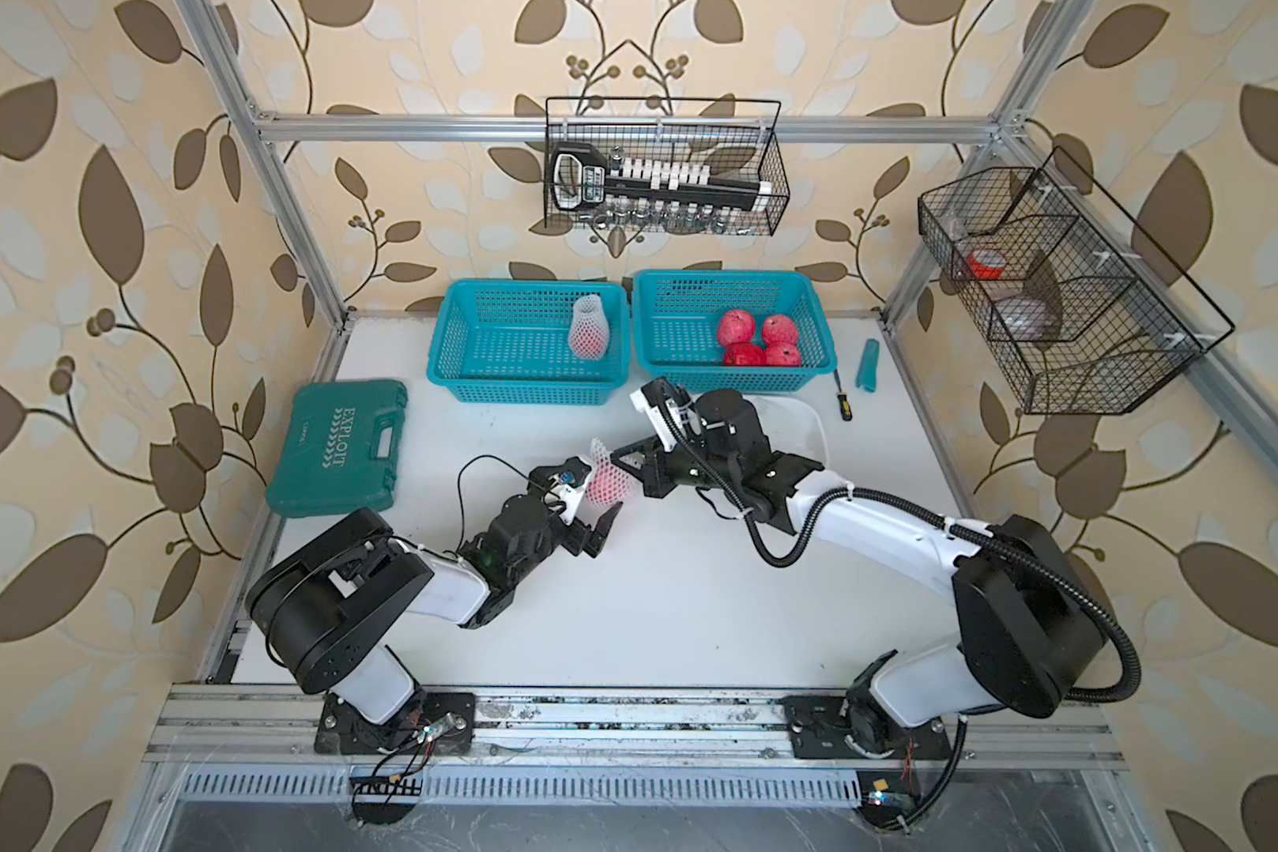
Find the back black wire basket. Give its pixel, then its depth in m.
(635, 166), 0.826 m
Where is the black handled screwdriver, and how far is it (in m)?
(846, 412), 1.059 m
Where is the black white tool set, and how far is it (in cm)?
(586, 176), 85.1 cm
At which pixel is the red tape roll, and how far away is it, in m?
(987, 264), 0.824 m
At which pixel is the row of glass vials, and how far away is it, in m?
(620, 214), 0.902 m
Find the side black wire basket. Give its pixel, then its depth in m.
(1082, 315), 0.748 m
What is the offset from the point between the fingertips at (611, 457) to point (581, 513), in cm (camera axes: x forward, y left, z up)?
-4.7, 4.3, -6.9
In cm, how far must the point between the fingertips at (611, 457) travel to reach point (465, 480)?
20.7
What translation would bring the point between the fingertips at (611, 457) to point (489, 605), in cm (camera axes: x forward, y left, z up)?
-14.8, 15.1, -15.2
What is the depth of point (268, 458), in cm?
98.7
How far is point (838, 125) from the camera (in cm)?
92.8
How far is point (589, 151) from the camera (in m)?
0.811
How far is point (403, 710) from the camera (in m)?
0.648
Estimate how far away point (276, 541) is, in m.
0.935
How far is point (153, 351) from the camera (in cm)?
75.8
